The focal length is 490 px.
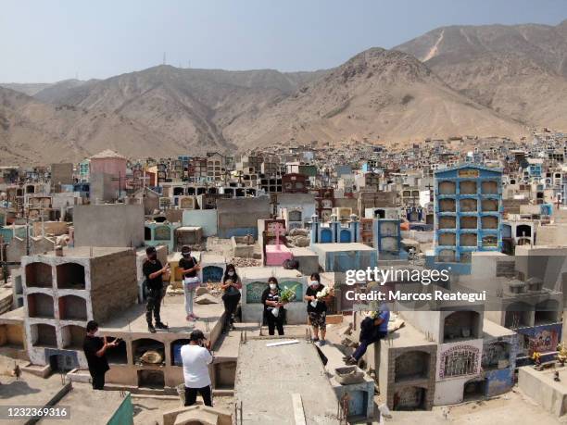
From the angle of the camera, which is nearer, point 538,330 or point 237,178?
point 538,330

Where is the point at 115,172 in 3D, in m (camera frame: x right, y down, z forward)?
(-20.46, -4.85, 59.81)

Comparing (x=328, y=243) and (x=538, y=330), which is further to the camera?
(x=328, y=243)

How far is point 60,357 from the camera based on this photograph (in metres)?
16.9

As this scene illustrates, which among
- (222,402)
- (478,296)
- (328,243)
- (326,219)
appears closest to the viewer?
(222,402)

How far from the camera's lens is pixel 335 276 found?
2472 centimetres

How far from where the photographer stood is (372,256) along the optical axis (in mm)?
27078

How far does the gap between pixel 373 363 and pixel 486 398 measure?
14.7 ft

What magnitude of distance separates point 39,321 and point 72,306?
1.32 m

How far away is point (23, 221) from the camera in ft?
137

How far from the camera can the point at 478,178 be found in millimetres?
33469

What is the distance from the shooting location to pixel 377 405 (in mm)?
15531

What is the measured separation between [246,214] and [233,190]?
10442 millimetres

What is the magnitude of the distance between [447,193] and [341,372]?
22827 millimetres

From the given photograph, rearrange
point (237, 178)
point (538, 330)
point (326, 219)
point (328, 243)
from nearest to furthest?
point (538, 330)
point (328, 243)
point (326, 219)
point (237, 178)

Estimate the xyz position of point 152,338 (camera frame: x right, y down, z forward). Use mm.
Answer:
(-3971, 3817, 14891)

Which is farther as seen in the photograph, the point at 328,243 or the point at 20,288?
the point at 328,243

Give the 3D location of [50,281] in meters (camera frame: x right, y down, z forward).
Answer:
(-7.97, 2.34, 16.81)

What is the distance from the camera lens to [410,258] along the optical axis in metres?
32.4

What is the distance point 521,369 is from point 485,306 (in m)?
3.30

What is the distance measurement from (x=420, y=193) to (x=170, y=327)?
46071mm

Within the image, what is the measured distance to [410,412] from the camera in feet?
50.1

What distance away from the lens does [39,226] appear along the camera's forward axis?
124 feet
